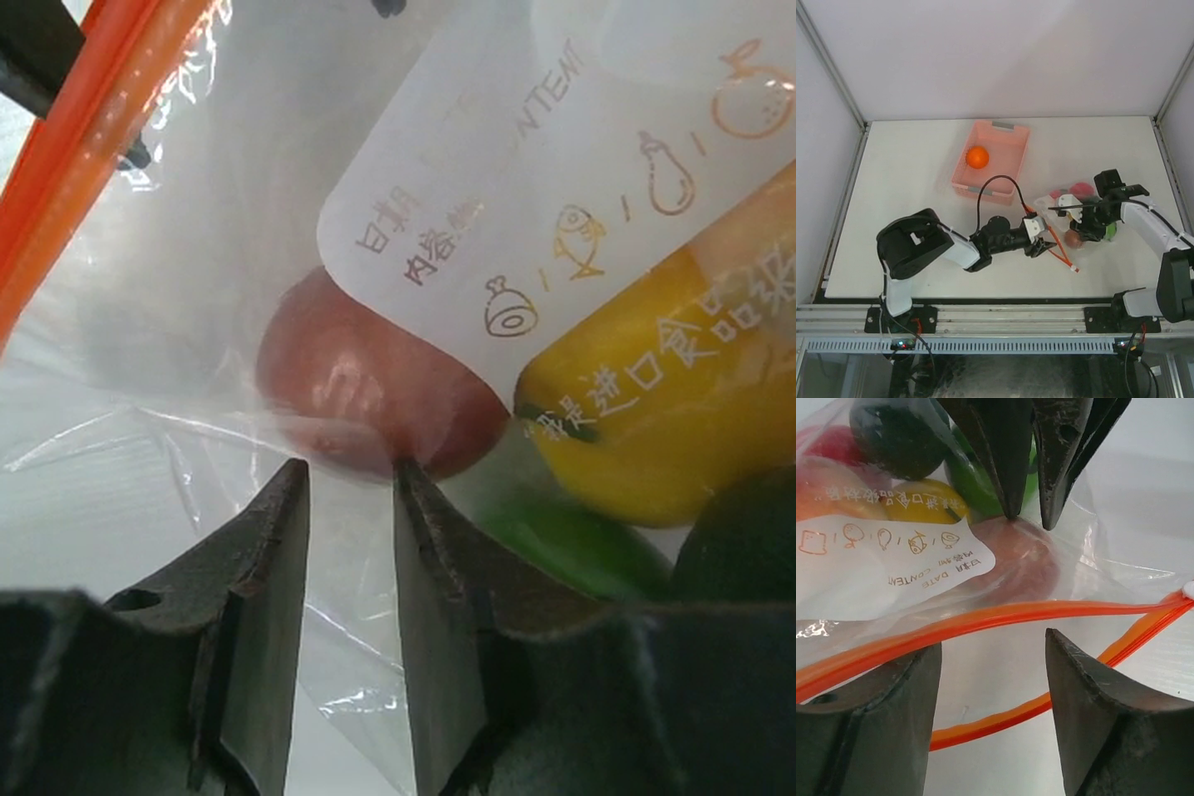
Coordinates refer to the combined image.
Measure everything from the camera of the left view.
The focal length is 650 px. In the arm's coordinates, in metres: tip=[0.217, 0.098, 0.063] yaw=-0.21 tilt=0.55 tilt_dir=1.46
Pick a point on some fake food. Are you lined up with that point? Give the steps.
Fake food: pixel (667, 415)
Where the gripper would land: (350, 459)
Error right in the image: about 0.063 m
Error up in the image: about 0.021 m
Image right, in the arm's axes = (cos(yaw), sin(yaw)) = (cos(-0.21), sin(-0.21)) = (0.978, -0.208)
Image up, in the arm's axes = (-sin(yaw), cos(yaw)) = (0.208, 0.978)
Move = error right * image right + error up * image up = 0.063 * (0.978, -0.208) + 0.021 * (0.208, 0.978) = (0.066, 0.007) m
Goal = tip + move = (0.217, 0.098) + (0.066, 0.007) = (0.283, 0.105) m
Length of the move = sqrt(0.066^2 + 0.007^2) = 0.066 m
Lined up (within 0.02 m)? 0.066 >= 0.02, so no
